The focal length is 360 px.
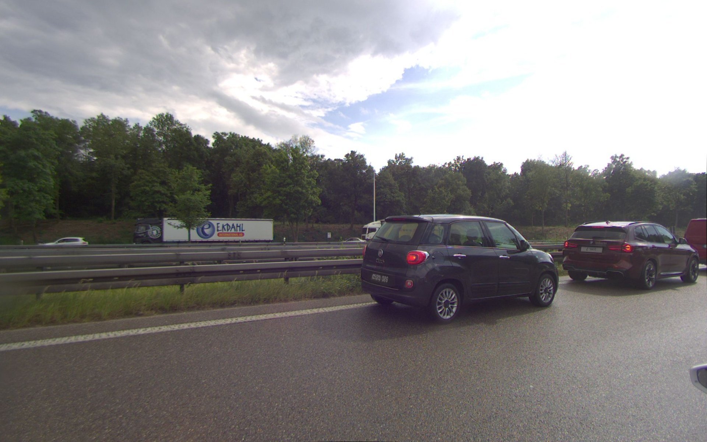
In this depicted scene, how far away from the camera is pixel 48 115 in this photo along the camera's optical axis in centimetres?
5516

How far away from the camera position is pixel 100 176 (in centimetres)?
6754

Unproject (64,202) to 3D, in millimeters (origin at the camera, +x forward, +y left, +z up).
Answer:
(77518, 62248, 4422)

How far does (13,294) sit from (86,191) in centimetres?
7970

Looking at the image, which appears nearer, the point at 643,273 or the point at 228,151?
the point at 643,273

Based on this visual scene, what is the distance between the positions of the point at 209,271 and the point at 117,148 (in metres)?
62.2

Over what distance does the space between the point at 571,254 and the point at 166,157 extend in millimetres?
72224

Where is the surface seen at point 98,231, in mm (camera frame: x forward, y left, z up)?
(53631, 38083, -1099)

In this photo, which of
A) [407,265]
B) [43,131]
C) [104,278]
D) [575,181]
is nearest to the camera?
[407,265]

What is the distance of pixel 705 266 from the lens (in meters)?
13.2

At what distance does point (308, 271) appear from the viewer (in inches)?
298

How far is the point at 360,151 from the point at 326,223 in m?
15.1

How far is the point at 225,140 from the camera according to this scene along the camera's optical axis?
63792mm

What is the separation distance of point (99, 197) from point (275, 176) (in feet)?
179

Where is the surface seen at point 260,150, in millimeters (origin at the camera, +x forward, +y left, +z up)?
(56282, 14933, 10849)

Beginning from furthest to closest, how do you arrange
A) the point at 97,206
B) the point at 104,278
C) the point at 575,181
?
the point at 575,181, the point at 97,206, the point at 104,278

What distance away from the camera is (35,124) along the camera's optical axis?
47967 millimetres

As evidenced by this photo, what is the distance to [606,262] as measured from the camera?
9.00 metres

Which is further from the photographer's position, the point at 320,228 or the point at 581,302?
the point at 320,228

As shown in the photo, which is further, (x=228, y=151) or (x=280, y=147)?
(x=228, y=151)

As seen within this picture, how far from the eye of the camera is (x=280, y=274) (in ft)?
23.5

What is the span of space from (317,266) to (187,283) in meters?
2.69

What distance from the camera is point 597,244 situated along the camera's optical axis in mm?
9343
